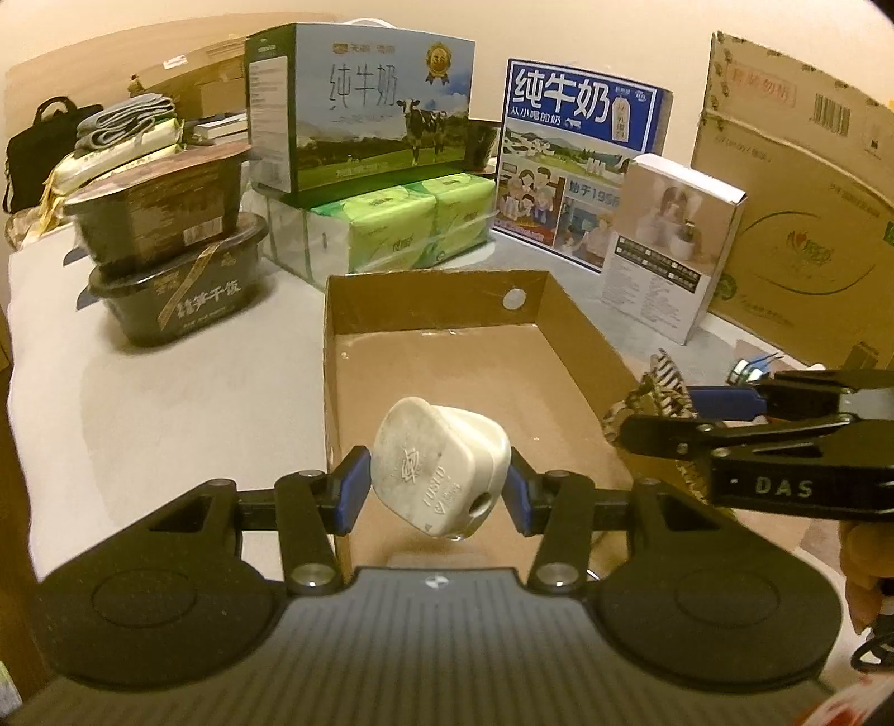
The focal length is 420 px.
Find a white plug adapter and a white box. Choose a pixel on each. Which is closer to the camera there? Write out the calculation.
White plug adapter: pixel (441, 472), depth: about 12.5 cm
White box: pixel (670, 257), depth: about 39.5 cm
Depths: 12.5 < 39.5
Closer: white plug adapter
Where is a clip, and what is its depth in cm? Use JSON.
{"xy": [664, 385], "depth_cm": 19.4}
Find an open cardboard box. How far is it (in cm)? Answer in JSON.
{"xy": [430, 301], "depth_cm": 38.1}
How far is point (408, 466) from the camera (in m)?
0.134
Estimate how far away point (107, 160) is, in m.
0.620
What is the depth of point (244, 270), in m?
0.393
